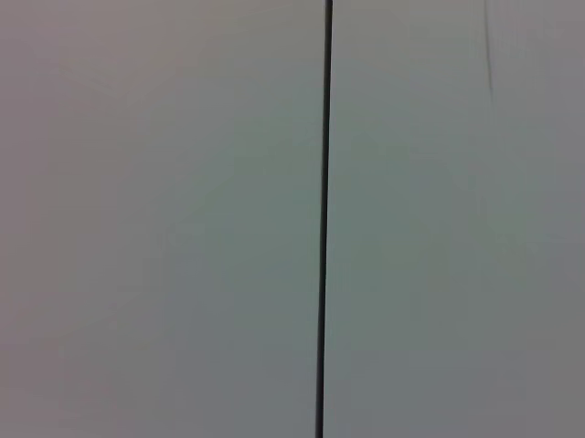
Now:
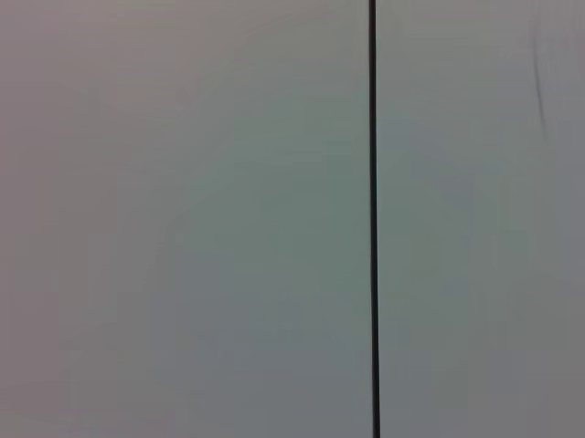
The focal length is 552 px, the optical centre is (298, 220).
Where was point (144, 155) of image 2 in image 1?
[95, 110]
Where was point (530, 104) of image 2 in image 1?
[479, 70]
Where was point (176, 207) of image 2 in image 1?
[127, 164]
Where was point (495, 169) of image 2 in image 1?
[443, 133]
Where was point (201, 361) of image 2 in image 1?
[150, 317]
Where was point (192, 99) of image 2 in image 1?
[145, 55]
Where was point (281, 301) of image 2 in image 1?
[231, 259]
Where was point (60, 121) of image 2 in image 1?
[10, 74]
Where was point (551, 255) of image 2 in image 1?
[493, 218]
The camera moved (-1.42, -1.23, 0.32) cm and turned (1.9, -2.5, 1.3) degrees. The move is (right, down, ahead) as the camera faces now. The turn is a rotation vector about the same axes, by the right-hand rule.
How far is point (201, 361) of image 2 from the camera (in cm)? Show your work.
Same point in image 1: (150, 317)
Lens distortion: small
With the camera's turn undone = (150, 317) rotated by (-1.9, 2.5, -1.3) degrees = (177, 338)
Parallax in x = 177 - 201 = -24 px
Pixels from centre = 177 - 298 = -121 px
Depth = (focal length * move right - pixels from centre * move ahead) / parallax = (552 * (-1.42) - (-121) * 0.32) / (-24) = (-783.84 - (-38.72)) / (-24) = -745.12 / (-24) = 31.0 cm
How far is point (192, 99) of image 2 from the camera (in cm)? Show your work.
Same point in image 1: (145, 55)
Lens distortion: small
With the camera's turn undone = (145, 55) rotated by (-1.9, 2.5, -1.3) degrees = (169, 80)
Parallax in x = 169 - 192 = -23 px
Pixels from centre = 169 - 298 = -129 px
Depth = (focal length * move right - pixels from centre * move ahead) / parallax = (552 * (-1.42) - (-129) * 0.32) / (-23) = (-783.84 - (-41.28)) / (-23) = -742.56 / (-23) = 32.3 cm
